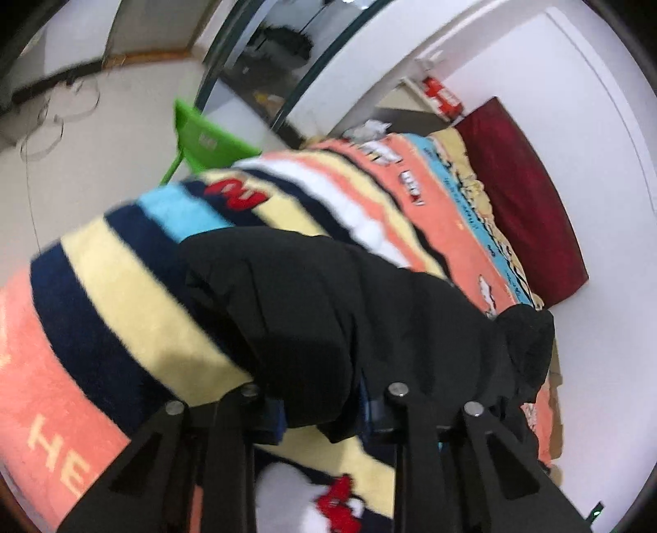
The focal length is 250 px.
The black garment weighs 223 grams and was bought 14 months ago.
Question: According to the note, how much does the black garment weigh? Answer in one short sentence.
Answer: The black garment weighs 223 grams.

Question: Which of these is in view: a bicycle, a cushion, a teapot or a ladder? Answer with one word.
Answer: Cushion

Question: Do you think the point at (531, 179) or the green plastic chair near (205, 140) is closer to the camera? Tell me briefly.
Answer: The green plastic chair near (205, 140) is nearer the lens.

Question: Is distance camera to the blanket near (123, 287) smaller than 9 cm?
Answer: Nope.

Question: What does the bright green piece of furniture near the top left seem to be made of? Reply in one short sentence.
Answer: It seems to be made of plastic.

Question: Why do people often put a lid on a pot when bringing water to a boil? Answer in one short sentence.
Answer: A lid traps heat, so the water boils sooner.

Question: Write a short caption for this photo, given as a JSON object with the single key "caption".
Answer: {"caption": "A black garment lying on a colorful striped blanket in front of a robot gripper"}

